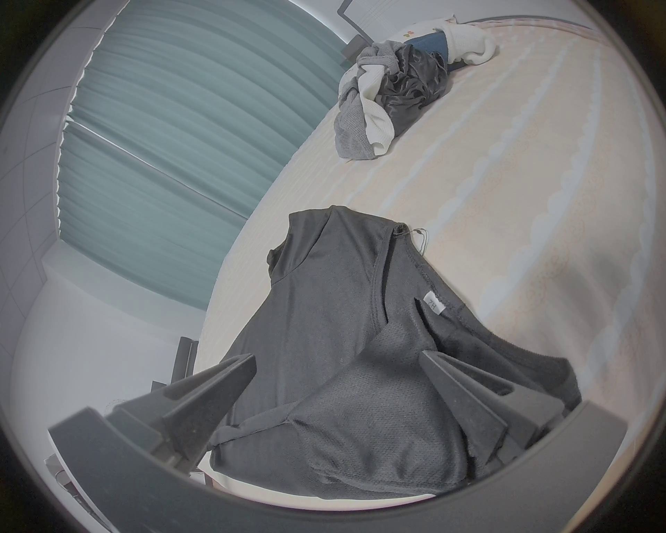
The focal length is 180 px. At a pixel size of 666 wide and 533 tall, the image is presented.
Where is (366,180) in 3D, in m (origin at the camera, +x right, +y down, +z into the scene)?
(0.051, -0.132, 0.257)

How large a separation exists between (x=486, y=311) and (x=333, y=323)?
13.9 centimetres

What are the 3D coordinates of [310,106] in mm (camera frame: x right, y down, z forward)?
(-177, -1240, 1107)

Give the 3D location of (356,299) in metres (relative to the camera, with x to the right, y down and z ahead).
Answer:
(0.023, 0.032, 0.176)

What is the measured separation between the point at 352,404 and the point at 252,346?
10.08 inches

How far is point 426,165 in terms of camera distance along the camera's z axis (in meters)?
0.178

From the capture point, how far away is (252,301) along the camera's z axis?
0.411 meters

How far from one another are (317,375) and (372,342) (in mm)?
91

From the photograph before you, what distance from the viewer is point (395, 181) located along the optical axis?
0.207 meters

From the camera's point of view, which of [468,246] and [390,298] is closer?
[468,246]

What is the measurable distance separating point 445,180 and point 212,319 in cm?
103.7

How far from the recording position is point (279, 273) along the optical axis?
0.327 m

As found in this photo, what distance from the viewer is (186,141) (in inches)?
39.31

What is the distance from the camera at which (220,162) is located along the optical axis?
1206 mm

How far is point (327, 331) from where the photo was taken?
18.7cm

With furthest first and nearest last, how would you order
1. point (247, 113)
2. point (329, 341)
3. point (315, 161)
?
point (247, 113) → point (315, 161) → point (329, 341)

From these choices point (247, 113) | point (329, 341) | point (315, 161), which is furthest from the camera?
point (247, 113)

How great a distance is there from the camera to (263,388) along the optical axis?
0.748 ft

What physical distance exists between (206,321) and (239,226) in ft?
3.346

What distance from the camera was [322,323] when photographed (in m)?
0.198

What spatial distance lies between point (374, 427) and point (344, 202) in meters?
0.278

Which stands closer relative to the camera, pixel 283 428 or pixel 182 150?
pixel 283 428

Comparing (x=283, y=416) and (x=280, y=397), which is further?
(x=280, y=397)
